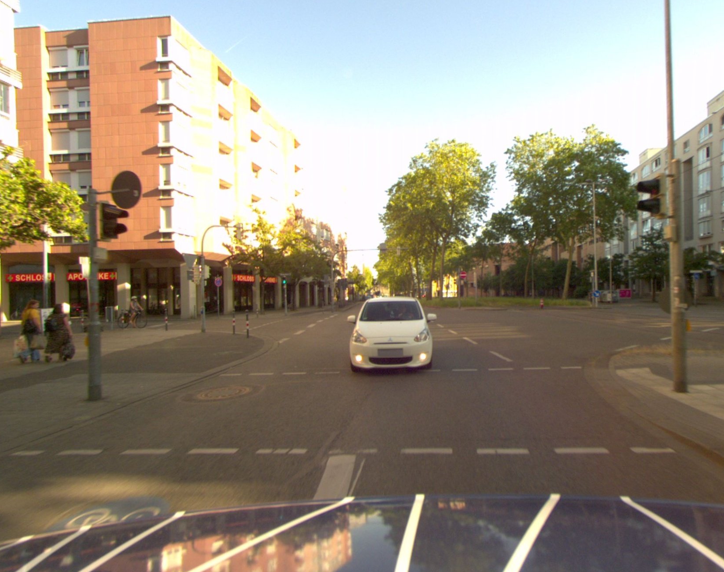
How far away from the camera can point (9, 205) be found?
478 inches

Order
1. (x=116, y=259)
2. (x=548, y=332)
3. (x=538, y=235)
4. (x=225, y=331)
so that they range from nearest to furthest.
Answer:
(x=548, y=332) < (x=225, y=331) < (x=116, y=259) < (x=538, y=235)

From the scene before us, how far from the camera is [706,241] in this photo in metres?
39.8

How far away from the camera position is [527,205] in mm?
43588

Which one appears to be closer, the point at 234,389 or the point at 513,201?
the point at 234,389

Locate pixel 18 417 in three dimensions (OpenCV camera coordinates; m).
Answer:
(-5.01, 1.96, 6.78)

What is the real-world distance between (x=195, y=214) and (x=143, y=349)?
19.5 m

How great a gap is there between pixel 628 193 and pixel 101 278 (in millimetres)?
44722

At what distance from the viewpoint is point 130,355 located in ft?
43.5

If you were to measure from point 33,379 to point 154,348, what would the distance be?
4303 millimetres

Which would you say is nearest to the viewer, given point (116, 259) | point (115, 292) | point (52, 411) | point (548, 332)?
point (52, 411)

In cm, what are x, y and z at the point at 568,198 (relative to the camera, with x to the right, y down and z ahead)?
(2017, -849, 3616)

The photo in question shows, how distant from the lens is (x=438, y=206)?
136 ft

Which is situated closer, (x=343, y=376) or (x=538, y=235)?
(x=343, y=376)

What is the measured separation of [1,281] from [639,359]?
24067mm

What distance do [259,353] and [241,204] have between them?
27072mm

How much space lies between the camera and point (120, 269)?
3276 cm

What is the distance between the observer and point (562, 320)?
756 inches

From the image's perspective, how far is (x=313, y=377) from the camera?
28.0ft

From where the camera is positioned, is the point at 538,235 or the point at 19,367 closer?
the point at 19,367

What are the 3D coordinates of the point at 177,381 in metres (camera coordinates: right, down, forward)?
(-3.74, 2.00, 9.01)

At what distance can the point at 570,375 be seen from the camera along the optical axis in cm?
710

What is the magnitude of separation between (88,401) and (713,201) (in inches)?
2131
